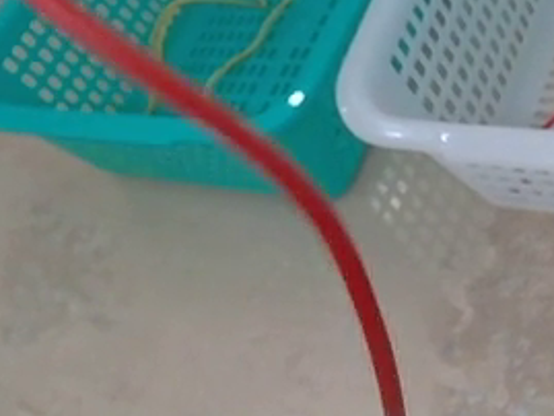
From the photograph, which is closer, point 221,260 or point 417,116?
point 417,116

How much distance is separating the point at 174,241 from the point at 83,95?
0.129 m

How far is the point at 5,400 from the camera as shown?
49.3 cm

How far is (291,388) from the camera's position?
40.2 centimetres

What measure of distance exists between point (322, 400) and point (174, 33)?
1.068ft

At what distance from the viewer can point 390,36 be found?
1.190 ft

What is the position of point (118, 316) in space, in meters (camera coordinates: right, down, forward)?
(-0.092, 0.064, 0.489)

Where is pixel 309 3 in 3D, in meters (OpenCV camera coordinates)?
(0.024, -0.139, 0.569)

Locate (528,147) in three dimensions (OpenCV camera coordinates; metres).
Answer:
(0.091, -0.022, 0.286)

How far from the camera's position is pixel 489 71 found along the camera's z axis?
16.34 inches

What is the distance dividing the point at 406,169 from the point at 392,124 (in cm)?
12.9

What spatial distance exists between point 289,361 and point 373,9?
6.96 inches

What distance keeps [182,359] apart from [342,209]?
0.121 meters

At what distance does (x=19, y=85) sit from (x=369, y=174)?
0.230 metres

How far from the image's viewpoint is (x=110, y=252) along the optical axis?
52.4 cm

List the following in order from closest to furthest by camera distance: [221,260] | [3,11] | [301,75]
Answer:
[301,75] < [221,260] < [3,11]

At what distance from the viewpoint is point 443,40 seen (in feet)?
1.281

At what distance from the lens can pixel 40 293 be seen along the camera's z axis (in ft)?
1.750

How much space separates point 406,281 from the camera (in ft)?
1.332

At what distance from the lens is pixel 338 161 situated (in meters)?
0.433

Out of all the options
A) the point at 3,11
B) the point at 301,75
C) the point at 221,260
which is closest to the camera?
the point at 301,75

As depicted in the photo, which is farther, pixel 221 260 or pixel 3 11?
pixel 3 11
